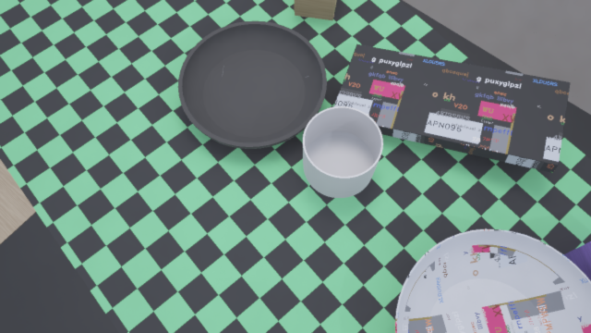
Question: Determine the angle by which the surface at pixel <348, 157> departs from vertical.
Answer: 90 deg

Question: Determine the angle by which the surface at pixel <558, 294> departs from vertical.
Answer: 46 deg

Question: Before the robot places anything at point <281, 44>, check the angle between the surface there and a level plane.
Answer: 40 deg

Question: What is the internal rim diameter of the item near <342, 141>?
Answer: 0.07m

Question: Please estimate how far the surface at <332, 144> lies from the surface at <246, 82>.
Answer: 0.11m

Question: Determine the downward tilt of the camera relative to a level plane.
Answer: 66 deg

